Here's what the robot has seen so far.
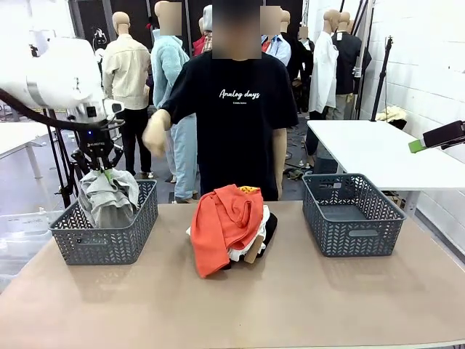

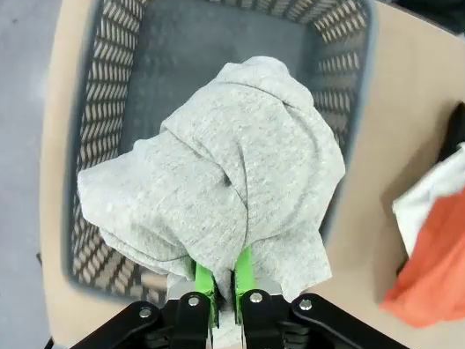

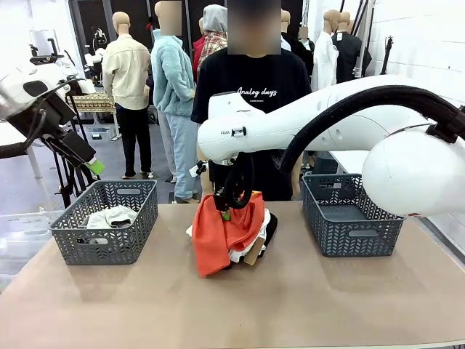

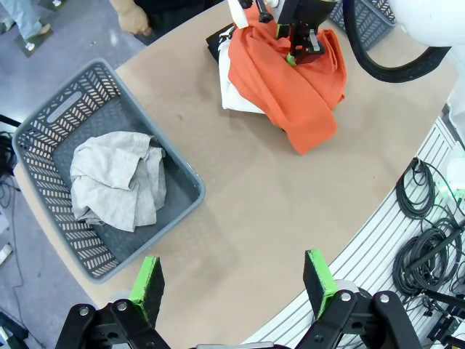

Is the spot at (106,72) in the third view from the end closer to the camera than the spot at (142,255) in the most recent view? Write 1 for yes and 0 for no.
1

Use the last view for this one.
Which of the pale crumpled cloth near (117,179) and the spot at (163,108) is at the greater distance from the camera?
the spot at (163,108)

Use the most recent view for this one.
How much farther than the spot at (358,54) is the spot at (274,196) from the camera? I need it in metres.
0.196 meters

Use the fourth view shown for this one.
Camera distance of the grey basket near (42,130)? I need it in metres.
0.396 meters

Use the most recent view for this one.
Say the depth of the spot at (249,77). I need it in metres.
0.397 meters

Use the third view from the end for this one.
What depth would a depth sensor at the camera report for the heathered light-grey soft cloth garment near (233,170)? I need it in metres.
0.129 meters

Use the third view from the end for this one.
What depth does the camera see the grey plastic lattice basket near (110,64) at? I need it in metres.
0.264 meters

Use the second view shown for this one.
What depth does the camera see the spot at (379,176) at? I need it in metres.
0.379 meters

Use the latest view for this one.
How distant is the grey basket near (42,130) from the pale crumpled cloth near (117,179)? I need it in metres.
0.192 meters

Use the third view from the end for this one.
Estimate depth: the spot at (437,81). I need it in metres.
0.350 meters

